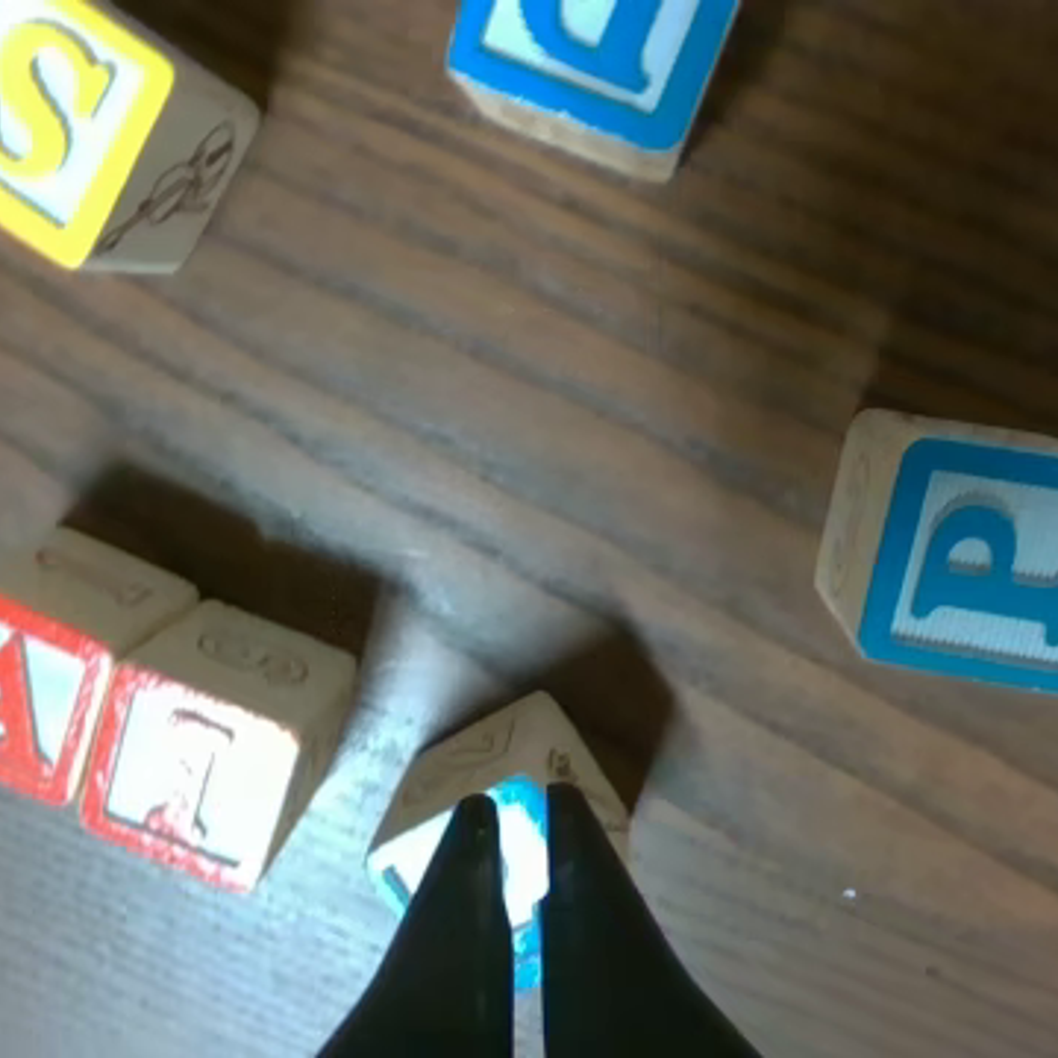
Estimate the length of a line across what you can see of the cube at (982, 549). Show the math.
Physical size: about 3.1 cm
Opposite edges: (958, 674), (1007, 429)
Apparent size = sqrt((1007 - 958)^2 + (674 - 429)^2) = 250 px
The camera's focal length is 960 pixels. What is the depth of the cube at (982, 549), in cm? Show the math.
Distance from the camera = focal length * physical size / apparent size = 960 * 3.1 / 250 = 11.9 cm
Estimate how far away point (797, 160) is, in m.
0.137
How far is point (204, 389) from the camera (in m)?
0.157
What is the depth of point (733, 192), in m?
0.139
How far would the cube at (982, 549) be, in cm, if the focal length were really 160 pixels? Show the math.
Distance from the camera = focal length * physical size / apparent size = 160 * 3.1 / 250 = 2.0 cm
